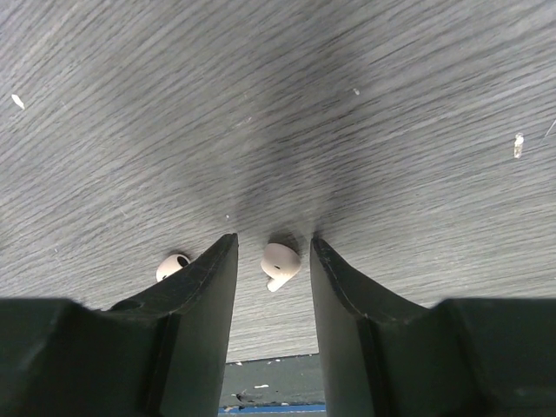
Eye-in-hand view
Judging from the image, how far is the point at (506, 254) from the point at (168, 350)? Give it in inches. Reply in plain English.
The 3D distance between the point at (506, 254) and the point at (168, 350) comes to 5.2 inches.
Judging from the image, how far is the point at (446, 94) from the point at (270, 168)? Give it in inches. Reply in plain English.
The 3D distance between the point at (446, 94) and the point at (270, 168) comes to 2.5 inches.
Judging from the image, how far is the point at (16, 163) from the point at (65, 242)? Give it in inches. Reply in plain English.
The 3D distance between the point at (16, 163) and the point at (65, 242) comes to 2.0 inches.
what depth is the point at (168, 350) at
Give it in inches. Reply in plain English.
The camera depth at the point at (168, 350) is 2.2 inches.
